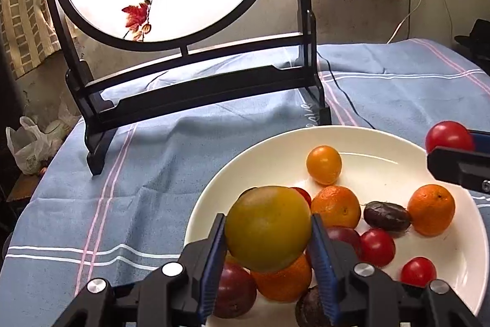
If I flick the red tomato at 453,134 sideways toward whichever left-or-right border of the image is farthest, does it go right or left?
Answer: Left
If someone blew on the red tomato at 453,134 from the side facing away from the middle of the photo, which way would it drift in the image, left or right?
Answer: Left
